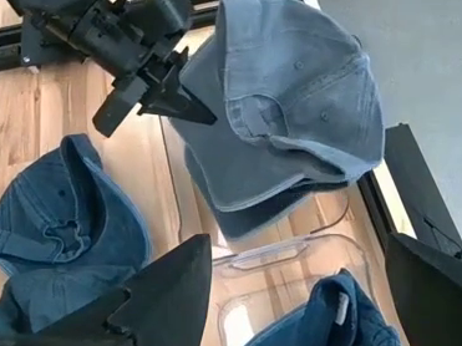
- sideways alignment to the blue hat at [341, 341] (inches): 2.3 right
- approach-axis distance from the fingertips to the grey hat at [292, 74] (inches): 13.6
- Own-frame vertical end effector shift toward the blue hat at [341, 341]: down
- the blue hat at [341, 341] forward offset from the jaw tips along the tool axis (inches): 7.9
